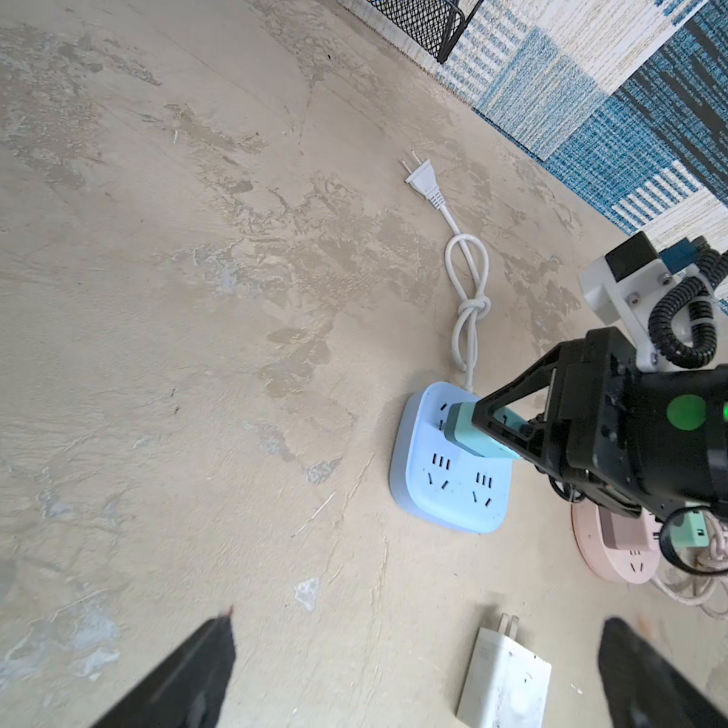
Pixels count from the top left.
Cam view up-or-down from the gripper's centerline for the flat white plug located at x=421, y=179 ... Up.
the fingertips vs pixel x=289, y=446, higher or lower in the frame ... Lower.
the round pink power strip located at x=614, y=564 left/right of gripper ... Right.
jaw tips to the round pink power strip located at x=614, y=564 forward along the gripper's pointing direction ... 208 mm.
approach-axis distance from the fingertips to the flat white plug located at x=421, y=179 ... 354 mm.
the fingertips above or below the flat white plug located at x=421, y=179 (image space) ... Below.
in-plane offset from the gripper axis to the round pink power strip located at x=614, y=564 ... Right by 191 mm, down by 268 mm.
